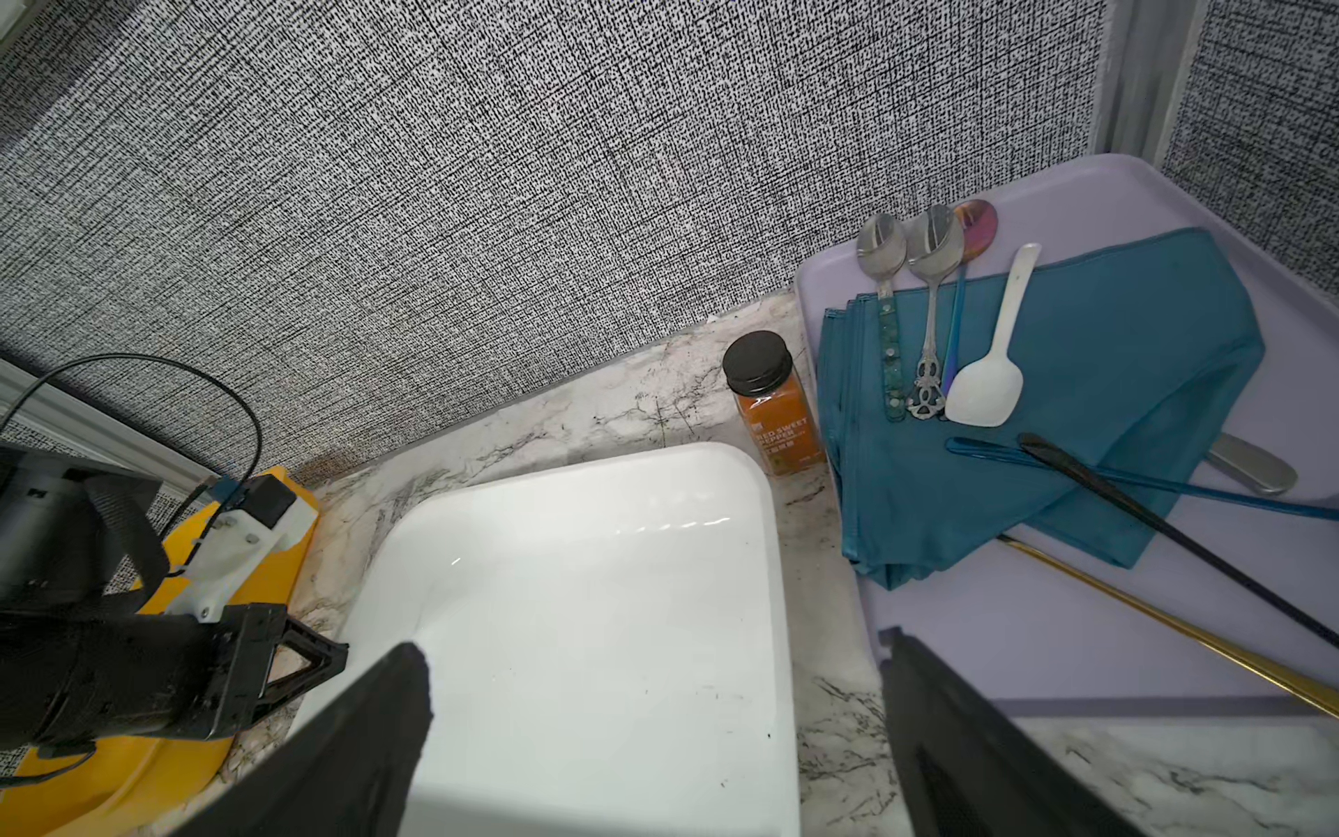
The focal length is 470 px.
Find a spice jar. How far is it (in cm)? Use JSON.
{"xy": [760, 364], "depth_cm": 30.2}
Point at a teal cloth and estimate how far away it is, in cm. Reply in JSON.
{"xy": [1137, 350], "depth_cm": 29.0}
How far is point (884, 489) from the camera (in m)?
0.288
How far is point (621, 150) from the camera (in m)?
0.448
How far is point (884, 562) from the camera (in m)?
0.270
